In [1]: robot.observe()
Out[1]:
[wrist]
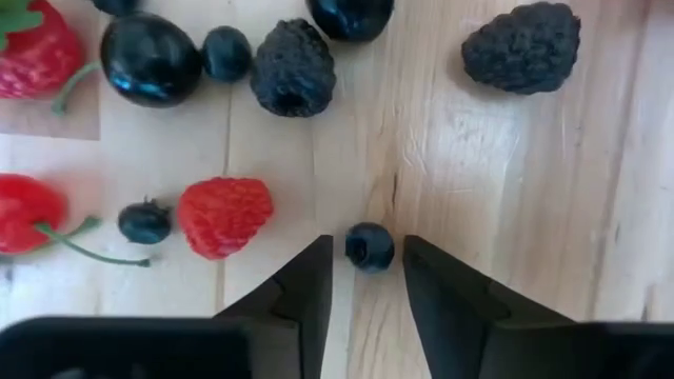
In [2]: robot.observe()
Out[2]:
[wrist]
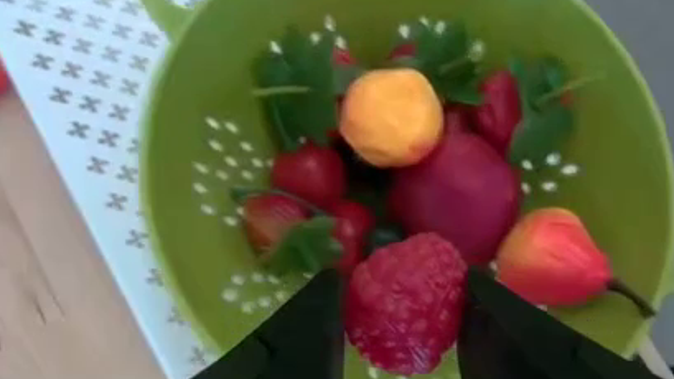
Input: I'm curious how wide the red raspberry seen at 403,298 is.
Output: Maybe 2.0 centimetres.
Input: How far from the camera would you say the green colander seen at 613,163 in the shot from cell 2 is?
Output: Looks like 16.8 centimetres.
